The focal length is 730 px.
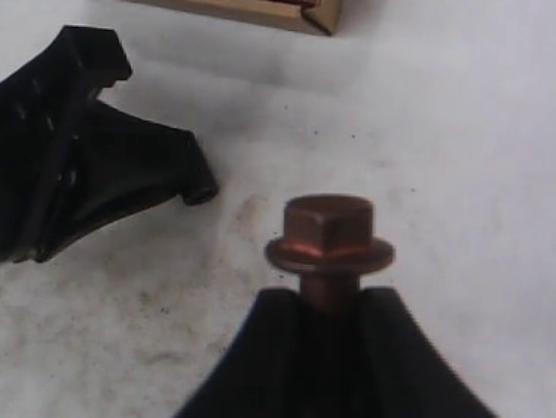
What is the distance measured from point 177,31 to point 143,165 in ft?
0.297

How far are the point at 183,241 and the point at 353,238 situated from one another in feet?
0.875

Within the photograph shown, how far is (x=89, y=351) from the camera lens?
0.383 m

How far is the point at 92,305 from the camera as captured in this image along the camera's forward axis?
385 mm

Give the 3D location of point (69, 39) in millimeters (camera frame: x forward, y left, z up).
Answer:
(246, 70, 57)

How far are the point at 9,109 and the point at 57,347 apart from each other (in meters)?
0.161

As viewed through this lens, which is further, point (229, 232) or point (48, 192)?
point (229, 232)

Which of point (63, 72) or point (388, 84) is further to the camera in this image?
point (388, 84)

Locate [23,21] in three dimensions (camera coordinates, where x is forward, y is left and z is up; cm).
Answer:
(41.8, 14.4, 10.7)

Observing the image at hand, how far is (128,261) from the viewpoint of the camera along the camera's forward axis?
1.243 ft

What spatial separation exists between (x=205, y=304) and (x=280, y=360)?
0.270m

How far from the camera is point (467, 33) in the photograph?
32.1 cm

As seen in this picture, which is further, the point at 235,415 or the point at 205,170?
the point at 205,170

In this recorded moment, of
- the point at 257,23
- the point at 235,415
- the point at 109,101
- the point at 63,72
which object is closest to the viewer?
the point at 235,415

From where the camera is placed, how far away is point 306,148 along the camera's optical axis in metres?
0.347

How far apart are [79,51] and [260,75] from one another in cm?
12.8

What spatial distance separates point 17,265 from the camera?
404 millimetres

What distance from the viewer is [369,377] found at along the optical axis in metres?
0.098

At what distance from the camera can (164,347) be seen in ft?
1.205

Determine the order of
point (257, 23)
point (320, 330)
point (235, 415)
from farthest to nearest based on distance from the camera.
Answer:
point (257, 23) > point (320, 330) > point (235, 415)

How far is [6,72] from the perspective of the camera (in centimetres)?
41.9

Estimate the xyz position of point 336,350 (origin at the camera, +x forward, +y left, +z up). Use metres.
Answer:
(0.109, -0.009, -0.021)
